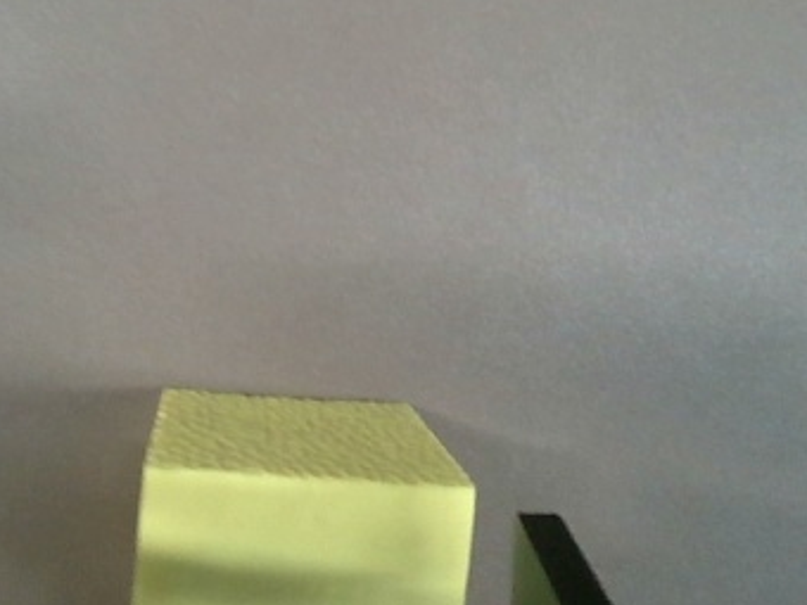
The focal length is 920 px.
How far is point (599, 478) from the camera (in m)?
0.230
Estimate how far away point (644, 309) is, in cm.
22.9
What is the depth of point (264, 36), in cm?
21.9
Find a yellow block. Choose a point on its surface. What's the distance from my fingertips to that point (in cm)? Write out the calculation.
Where the fingertips would meet: pixel (244, 559), depth ≈ 16.4 cm
Yellow block: pixel (307, 523), depth ≈ 16.2 cm
Ahead = object depth − fingertip depth = 16.2 − 16.4 = -0.2 cm
Right of the fingertips ≈ 1.1 cm
Down from the fingertips ≈ -0.7 cm
Straight-line distance = √(ahead² + right² + down²) = √((-0.2)² + 1.1² + (-0.7)²) = 1.3 cm
